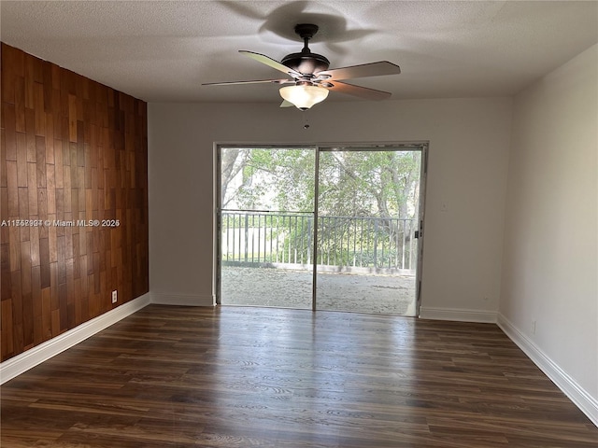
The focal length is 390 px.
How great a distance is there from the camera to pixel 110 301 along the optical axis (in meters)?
4.00

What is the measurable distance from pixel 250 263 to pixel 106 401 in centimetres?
244

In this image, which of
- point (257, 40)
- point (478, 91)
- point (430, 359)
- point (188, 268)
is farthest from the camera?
point (188, 268)

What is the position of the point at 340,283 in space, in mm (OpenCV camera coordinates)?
(491, 701, 4637)

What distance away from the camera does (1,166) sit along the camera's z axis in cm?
266

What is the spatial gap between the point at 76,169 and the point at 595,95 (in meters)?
3.99

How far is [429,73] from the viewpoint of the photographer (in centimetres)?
325

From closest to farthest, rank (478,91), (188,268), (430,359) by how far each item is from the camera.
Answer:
(430,359)
(478,91)
(188,268)

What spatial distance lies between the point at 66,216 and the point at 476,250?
4.01 m

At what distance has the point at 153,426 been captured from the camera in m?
2.30

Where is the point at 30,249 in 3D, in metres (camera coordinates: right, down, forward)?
(-2.00, 0.19, 2.92)

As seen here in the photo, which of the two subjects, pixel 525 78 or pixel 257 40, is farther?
pixel 525 78

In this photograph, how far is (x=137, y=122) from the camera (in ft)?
14.5

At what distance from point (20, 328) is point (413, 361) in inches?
119

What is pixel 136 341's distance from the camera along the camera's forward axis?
11.7ft

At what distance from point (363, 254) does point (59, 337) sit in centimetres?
310

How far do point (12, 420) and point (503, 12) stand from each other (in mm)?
3629

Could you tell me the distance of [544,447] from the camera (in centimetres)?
217

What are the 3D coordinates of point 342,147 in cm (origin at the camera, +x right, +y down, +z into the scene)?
(49, -87, 446)

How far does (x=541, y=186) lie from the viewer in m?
3.31

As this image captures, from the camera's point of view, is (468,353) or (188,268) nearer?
(468,353)

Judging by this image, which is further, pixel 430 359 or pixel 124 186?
pixel 124 186

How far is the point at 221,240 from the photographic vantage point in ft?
15.7
